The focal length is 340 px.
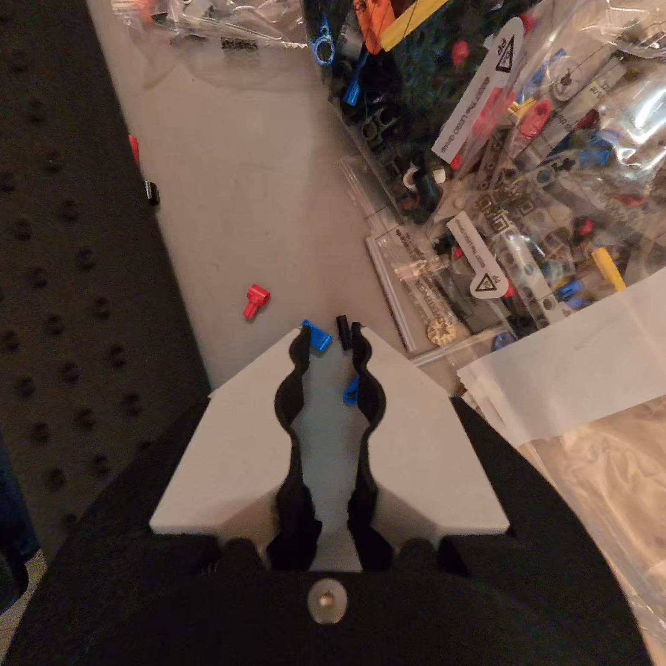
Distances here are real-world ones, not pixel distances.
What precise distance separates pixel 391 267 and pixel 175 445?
11.9cm

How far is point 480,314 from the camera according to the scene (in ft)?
0.507

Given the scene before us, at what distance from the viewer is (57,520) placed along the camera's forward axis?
0.147 m

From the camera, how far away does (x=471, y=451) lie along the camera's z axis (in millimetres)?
76

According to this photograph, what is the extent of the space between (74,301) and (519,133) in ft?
0.652

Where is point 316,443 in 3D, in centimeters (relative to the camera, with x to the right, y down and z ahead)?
(-0.8, 5.4, 16.1)

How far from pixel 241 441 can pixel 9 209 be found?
0.161 m

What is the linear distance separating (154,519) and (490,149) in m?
0.171

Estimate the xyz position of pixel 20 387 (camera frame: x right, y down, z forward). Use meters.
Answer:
(-0.140, 0.025, 0.151)

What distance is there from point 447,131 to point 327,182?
5.9cm

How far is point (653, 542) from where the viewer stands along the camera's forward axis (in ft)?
0.479

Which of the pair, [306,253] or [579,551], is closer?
[579,551]

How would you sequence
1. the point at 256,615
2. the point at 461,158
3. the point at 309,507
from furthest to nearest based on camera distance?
1. the point at 309,507
2. the point at 461,158
3. the point at 256,615

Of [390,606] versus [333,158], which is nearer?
[390,606]

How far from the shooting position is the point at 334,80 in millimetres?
132

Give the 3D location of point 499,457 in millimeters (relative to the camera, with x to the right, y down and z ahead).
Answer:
(37, 28, 75)

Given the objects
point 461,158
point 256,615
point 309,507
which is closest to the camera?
point 256,615

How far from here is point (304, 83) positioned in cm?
16.8

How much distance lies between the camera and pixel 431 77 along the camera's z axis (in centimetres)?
11.7

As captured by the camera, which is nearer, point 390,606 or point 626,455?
point 390,606

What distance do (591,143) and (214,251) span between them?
0.537ft

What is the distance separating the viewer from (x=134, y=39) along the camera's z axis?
0.175 metres

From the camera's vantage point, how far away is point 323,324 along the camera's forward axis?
16.3 cm
